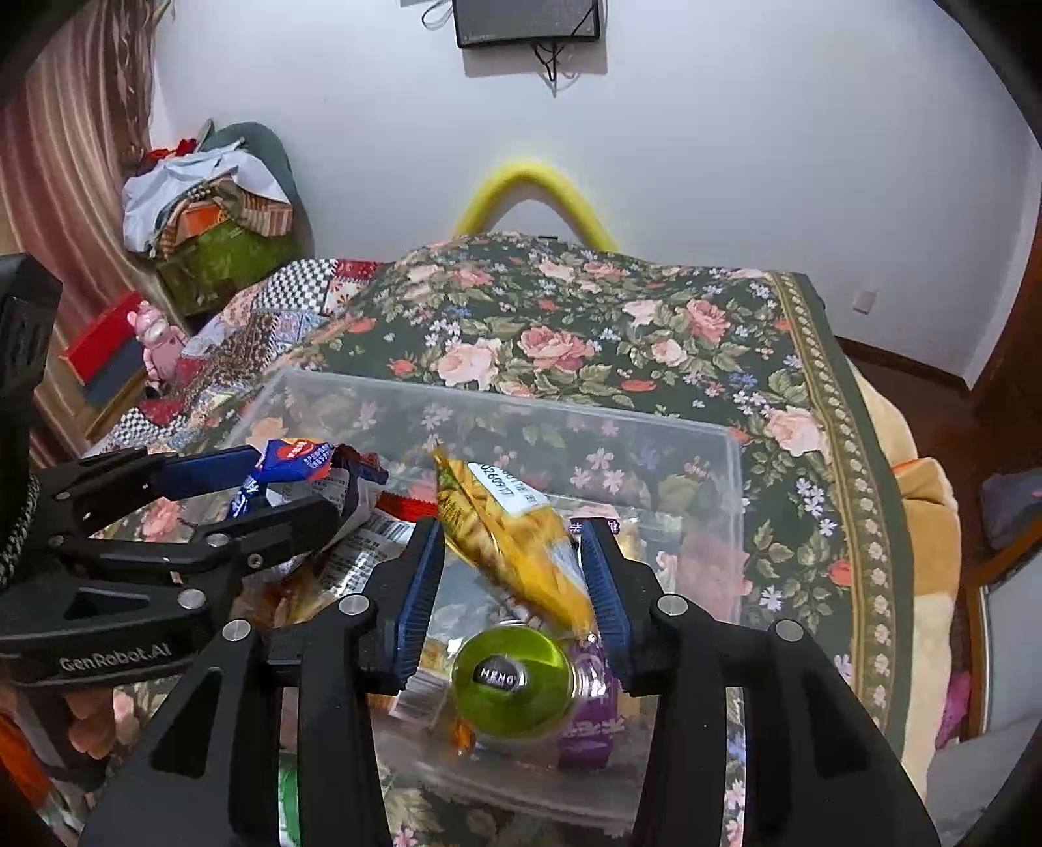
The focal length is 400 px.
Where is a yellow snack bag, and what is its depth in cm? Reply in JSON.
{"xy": [514, 535], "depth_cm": 13.1}
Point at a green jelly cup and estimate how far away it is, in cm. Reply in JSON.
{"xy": [514, 673], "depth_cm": 11.8}
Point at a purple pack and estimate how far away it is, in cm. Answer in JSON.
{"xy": [589, 724], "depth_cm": 13.2}
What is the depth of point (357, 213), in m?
1.264
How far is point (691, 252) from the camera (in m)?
1.130
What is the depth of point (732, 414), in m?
0.267
